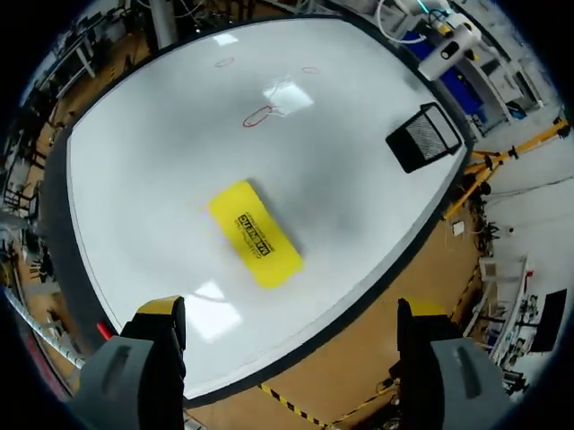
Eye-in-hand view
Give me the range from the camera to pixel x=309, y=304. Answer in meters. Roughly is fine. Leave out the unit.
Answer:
0.21
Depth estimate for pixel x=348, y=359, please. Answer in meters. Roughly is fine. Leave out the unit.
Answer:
0.96
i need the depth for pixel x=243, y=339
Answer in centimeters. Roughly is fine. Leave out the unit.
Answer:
19
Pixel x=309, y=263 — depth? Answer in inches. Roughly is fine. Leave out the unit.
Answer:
8
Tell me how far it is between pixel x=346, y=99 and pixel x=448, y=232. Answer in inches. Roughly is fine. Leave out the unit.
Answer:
66
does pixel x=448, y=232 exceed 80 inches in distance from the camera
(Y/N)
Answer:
N
